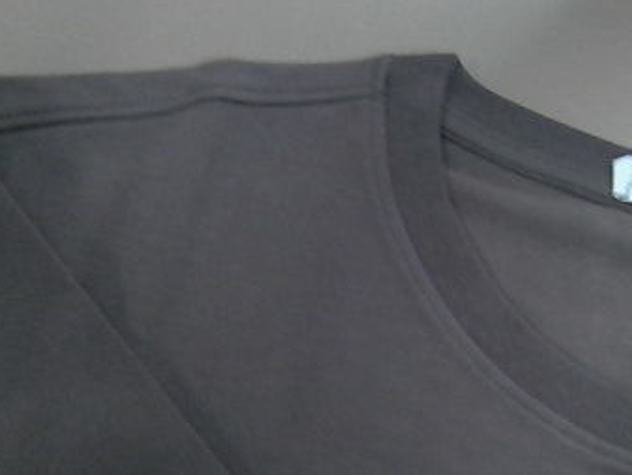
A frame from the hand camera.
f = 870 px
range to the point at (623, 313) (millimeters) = 245
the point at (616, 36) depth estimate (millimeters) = 292
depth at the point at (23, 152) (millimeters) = 236
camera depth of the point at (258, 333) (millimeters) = 224
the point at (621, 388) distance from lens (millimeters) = 234
